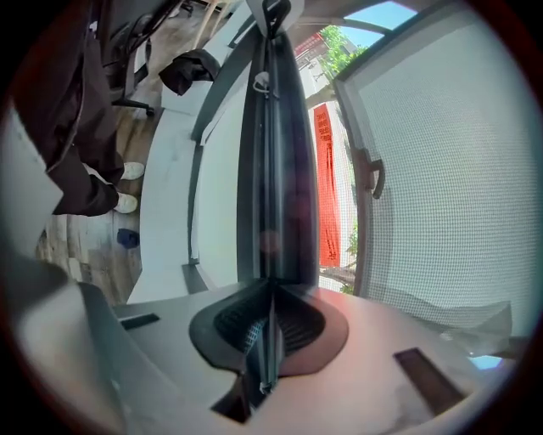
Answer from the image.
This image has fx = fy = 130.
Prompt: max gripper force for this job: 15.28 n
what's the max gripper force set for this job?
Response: the max gripper force is set to 15.28 n.

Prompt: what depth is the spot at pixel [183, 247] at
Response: 73.1 cm or so.

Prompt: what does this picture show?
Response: it's a fisheye view of a window with a mesh screen and a dark frame, with greenery and something red outside and a person standing indoors on the left.

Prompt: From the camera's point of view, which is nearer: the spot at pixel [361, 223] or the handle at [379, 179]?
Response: The handle at [379, 179].

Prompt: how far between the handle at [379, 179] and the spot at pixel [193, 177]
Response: Close to 98.2 cm.

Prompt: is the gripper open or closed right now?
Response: the gripper looks closed, with its two dark fingers together.

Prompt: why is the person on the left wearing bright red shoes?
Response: the shoes are whitish, not red.

